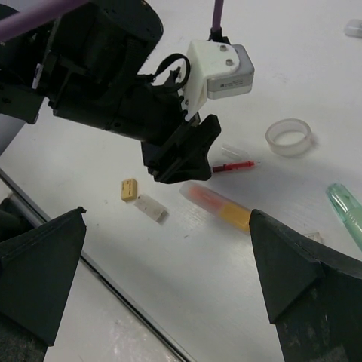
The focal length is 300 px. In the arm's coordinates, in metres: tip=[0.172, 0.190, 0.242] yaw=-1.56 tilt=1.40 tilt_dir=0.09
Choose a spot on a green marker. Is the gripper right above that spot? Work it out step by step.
Green marker: at (360, 220)
Going straight down, the gripper lands at: (268, 286)
Offset right in the image ~ 0.105 m
Offset up in the image ~ 0.055 m
Image right, in the arm's axes = (cos(yaw), sin(yaw)) = (cos(-1.56), sin(-1.56)) = (0.011, -1.000)
Image up, in the arm's axes = (-sin(yaw), cos(yaw)) = (1.000, 0.011)
Move = offset right * image right + offset up * image up = 0.105 * (0.011, -1.000) + 0.055 * (1.000, 0.011) = (0.056, -0.104) m
Goal = tip + move = (0.172, 0.190) + (0.056, -0.104) = (0.228, 0.086) m
Length of the move = sqrt(0.056**2 + (-0.104)**2) = 0.118 m
Lined up (within 0.02 m)? 0.118 >= 0.02, so no
